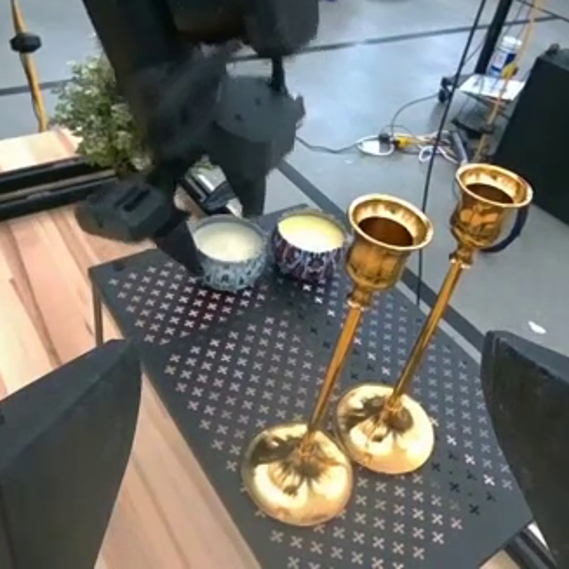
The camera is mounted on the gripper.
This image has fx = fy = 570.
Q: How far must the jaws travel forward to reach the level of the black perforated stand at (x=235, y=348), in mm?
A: 263
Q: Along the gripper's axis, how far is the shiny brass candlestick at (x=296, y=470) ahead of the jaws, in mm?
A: 166
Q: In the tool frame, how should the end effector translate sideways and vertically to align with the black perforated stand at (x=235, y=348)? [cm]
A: 3.1 to the left; 14.8 down
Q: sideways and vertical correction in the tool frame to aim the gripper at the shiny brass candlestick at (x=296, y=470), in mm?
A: 9 to the right; 173 down
